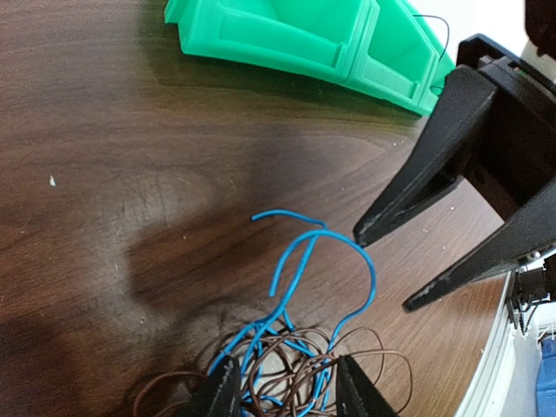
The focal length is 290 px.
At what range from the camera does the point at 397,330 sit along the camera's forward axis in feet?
0.622

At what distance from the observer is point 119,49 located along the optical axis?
0.424 feet

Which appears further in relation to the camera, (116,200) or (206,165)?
(206,165)

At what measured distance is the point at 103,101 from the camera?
11.7cm

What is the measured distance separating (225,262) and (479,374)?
0.333 meters

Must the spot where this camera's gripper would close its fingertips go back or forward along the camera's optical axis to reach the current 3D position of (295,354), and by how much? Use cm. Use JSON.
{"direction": "forward", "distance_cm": 4.4}

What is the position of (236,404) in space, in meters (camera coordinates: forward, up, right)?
(0.084, -0.063, -0.016)

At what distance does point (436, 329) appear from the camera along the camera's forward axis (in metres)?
0.222

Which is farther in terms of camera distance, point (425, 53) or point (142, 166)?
point (425, 53)

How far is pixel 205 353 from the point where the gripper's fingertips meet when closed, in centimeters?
4.0

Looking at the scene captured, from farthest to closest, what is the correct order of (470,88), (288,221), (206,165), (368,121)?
(368,121), (288,221), (206,165), (470,88)

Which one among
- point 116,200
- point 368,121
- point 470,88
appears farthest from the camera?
point 368,121

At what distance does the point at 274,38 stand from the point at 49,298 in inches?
6.71

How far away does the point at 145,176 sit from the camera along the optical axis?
121 millimetres

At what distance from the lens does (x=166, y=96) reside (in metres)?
0.140

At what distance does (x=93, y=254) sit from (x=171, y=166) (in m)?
0.055

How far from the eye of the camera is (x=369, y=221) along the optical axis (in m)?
0.101

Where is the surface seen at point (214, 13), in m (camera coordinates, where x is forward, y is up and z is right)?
(0.118, 0.101, -0.035)

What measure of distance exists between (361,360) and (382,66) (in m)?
0.223

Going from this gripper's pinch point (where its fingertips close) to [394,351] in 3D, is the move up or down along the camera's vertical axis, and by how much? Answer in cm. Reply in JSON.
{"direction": "down", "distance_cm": 4.1}

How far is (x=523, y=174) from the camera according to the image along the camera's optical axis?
93 millimetres

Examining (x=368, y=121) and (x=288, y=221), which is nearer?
(x=288, y=221)

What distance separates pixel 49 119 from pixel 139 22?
9.2cm

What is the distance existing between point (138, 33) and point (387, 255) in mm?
228

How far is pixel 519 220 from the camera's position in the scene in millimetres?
71

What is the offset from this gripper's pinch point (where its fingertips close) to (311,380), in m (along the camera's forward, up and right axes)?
(0.043, -0.032, 0.012)

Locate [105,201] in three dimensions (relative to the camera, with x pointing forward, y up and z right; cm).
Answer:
(10.7, 0.7, -7.6)
